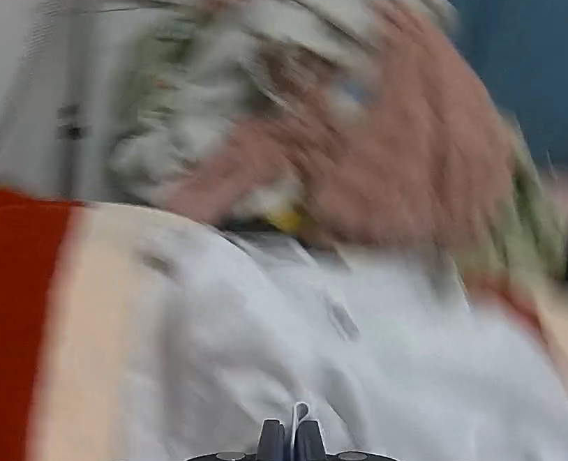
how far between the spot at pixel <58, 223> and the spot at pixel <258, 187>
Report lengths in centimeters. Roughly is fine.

Best guess: 59 cm.

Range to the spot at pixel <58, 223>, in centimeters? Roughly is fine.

Roughly 30 cm.

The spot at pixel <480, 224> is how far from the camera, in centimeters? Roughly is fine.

96 cm from the camera.

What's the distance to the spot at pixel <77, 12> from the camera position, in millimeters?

It's about 948 mm away.

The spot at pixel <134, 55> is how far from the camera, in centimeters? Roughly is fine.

The depth is 109 cm.

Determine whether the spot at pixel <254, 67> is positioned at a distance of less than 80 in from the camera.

Yes.

